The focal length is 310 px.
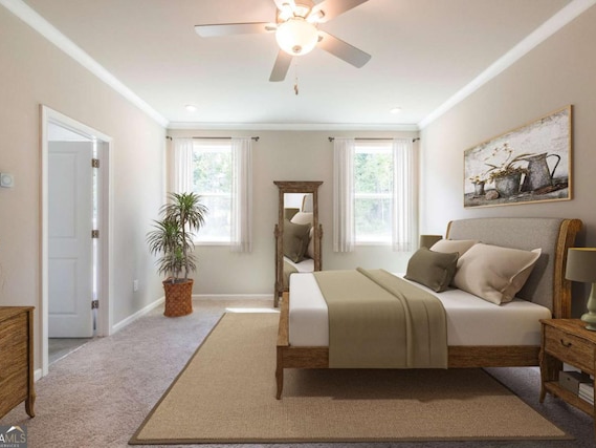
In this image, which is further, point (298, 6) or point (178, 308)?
point (178, 308)

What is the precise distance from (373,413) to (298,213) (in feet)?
10.6

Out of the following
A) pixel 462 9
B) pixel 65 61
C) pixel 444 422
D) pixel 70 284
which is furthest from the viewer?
pixel 70 284

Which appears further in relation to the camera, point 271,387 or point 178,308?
point 178,308

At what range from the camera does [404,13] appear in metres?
2.32

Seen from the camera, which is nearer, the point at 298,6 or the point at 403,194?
the point at 298,6

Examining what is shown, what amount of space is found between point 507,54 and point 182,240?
4163 millimetres

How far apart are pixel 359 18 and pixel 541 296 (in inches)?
98.7

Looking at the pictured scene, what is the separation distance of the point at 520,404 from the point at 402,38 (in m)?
2.90

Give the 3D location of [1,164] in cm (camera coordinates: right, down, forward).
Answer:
(-207, -42, 214)

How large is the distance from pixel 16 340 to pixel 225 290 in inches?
126

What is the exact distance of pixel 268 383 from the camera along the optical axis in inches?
93.4

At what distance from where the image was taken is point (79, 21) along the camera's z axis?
2418 millimetres

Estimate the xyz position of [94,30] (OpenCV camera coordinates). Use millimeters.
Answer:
(-1677, -1588, 2541)

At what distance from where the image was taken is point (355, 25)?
2.48 meters

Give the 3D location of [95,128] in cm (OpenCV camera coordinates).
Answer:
(-208, -98, 317)

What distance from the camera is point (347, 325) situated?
212 cm

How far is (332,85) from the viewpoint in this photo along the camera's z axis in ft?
11.6

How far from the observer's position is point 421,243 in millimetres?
4015

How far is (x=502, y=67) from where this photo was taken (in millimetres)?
3021

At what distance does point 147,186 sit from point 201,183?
87 centimetres

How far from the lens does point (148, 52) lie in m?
2.86

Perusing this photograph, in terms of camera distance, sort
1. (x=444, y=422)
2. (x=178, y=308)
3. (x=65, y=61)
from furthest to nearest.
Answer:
1. (x=178, y=308)
2. (x=65, y=61)
3. (x=444, y=422)
